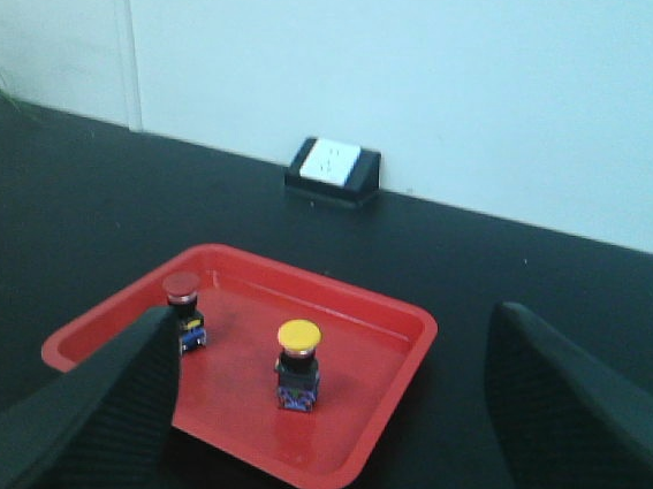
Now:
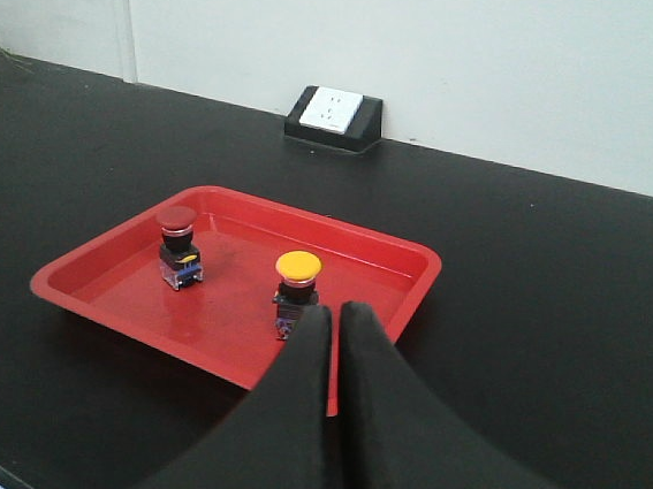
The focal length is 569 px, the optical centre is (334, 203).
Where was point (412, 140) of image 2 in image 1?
[409, 192]
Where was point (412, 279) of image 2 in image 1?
[410, 342]
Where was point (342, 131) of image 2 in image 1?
[341, 184]
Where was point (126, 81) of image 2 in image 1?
[131, 129]
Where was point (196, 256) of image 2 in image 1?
[200, 321]
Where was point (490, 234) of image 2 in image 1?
[484, 292]
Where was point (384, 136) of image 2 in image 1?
[381, 187]
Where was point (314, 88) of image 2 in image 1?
[314, 139]
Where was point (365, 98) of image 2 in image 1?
[363, 150]
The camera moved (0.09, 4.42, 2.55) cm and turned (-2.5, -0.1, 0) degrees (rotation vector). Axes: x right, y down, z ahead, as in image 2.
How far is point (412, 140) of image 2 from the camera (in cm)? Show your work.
Same point in image 1: (409, 192)
Lens distortion: small
Without the rotation = (409, 192) rotated by (2.5, 0.1, 0) degrees = (410, 167)
Parallax in y = 167 − 140 = 27 px
Pixels from centre = 167 − 203 = -36 px
Depth = (focal length × move down − pixels from centre × move ahead) / parallax = (569 × 4.42 − (-36) × 2.55) / 27 = (2514.98 − (-91.8)) / 27 = 2606.78 / 27 = 96.5 cm
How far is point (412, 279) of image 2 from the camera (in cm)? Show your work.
Same point in image 1: (410, 342)
Lens distortion: small
Without the rotation = (410, 342) rotated by (2.5, 0.1, 0) degrees = (410, 316)
Parallax in y = 316 − 279 = 37 px
Pixels from centre = 316 − 203 = 113 px
Depth = (focal length × move down − pixels from centre × move ahead) / parallax = (569 × 4.42 − 113 × 2.55) / 37 = (2514.98 − 288.15) / 37 = 2226.83 / 37 = 60.2 cm
